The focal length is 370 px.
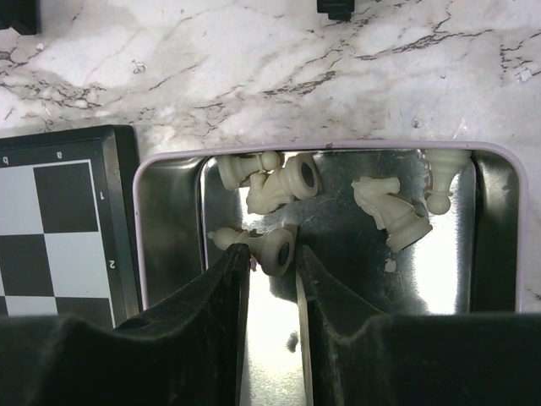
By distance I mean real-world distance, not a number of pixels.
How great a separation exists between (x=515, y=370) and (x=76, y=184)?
178 mm

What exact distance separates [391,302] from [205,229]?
8.6 centimetres

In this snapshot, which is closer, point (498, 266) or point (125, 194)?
point (498, 266)

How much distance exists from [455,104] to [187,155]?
0.100 m

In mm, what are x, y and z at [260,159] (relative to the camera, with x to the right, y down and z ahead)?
(-4, -17, 148)

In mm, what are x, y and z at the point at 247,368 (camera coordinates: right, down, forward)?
(-11, 78, 173)

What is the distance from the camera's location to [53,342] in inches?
1.33

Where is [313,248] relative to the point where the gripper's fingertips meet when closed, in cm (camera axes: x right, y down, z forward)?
(1.8, -0.1, 0.7)

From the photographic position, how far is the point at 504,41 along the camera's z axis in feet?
0.418

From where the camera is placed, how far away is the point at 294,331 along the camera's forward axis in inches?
6.46

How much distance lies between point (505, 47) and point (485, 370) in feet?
0.449

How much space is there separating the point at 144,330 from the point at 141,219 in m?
0.060

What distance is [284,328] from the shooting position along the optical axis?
165 millimetres

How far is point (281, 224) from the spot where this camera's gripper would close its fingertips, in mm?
15

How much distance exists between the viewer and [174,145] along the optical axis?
0.559 feet

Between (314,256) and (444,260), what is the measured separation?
5.6 cm

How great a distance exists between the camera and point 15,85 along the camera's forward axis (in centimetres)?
19.2

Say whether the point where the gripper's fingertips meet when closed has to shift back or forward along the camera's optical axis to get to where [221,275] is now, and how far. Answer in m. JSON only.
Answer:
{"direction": "back", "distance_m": 0.042}

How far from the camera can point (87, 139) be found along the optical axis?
164 mm

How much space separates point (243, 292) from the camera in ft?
0.432

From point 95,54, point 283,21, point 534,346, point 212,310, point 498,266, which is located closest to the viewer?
point 534,346

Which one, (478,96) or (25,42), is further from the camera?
(25,42)

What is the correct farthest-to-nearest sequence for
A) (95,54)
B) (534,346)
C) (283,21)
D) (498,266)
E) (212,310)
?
(95,54) → (283,21) → (498,266) → (212,310) → (534,346)

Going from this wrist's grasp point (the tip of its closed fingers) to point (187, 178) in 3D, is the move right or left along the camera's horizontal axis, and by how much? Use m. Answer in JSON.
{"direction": "left", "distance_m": 0.035}

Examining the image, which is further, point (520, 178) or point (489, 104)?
point (489, 104)

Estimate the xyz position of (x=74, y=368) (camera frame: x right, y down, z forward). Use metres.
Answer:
(-0.019, 0.016, 0.036)

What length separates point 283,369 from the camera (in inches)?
6.61
